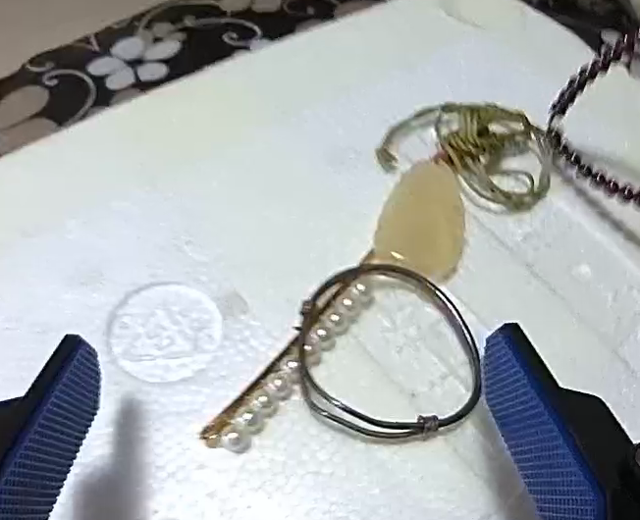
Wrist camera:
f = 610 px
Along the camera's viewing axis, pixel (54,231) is 16.5 centimeters out.
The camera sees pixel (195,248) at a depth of 16.5 centimeters.
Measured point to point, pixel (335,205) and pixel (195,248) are 4.2 centimeters apart.
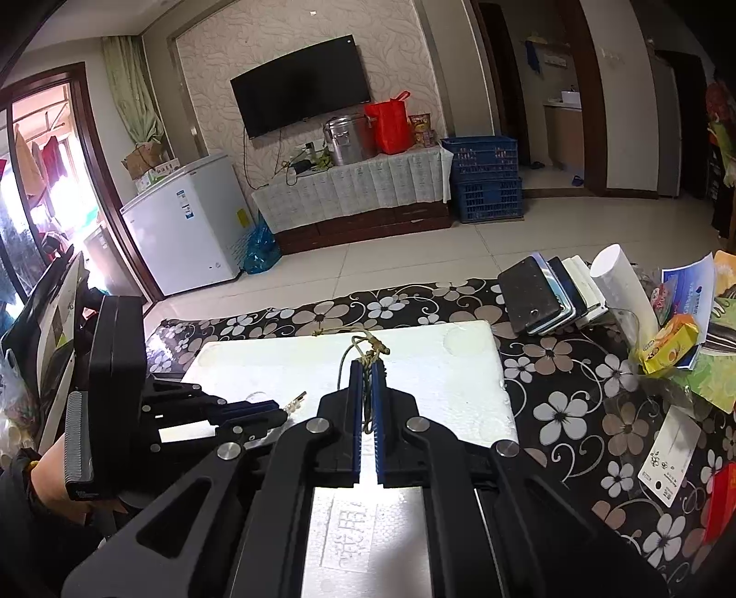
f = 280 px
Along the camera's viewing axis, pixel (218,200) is 158.7 centimeters out.
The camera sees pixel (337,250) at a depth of 170.6 centimeters.
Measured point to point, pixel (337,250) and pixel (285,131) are 96.0 centimeters apart.
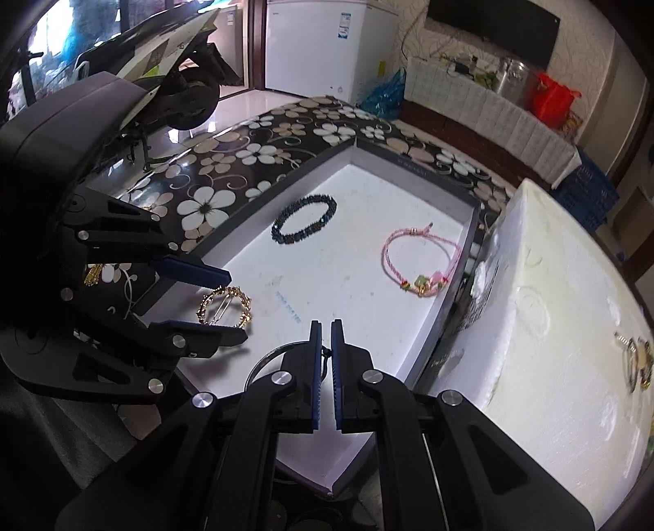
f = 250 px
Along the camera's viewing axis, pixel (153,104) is 74.0 centimeters out.
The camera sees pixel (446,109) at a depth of 118.6 centimeters.
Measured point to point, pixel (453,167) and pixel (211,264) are 37.1 centimeters apart.
